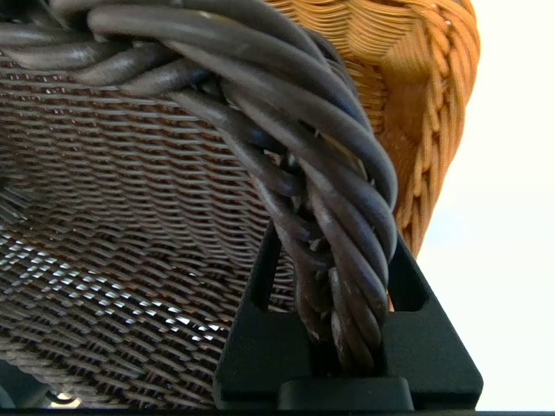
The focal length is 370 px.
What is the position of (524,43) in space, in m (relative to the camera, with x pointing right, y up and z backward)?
(0.146, 0.097, -0.215)

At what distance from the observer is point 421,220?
152 mm

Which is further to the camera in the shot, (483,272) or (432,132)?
(483,272)

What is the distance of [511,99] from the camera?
226 millimetres

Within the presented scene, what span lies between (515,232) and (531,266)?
2.8cm

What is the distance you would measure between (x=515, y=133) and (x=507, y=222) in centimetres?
6.0

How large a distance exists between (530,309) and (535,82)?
0.158 meters

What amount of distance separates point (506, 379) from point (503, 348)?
30 mm

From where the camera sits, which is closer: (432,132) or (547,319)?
(432,132)

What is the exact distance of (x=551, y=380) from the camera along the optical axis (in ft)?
0.896

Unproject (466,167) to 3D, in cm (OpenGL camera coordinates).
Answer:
(12.8, 2.7, -24.9)

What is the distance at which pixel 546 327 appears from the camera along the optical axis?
26.2cm

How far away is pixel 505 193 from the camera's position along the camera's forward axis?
244 millimetres

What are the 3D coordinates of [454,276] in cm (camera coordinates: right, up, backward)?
(13.3, -5.2, -27.6)

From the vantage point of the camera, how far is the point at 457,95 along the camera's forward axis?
12.6cm

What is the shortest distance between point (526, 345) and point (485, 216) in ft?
0.354

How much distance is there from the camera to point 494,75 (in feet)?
0.741

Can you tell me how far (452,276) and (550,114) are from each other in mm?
127

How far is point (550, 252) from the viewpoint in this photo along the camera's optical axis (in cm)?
24.5

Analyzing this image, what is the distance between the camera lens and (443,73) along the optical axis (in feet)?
0.408
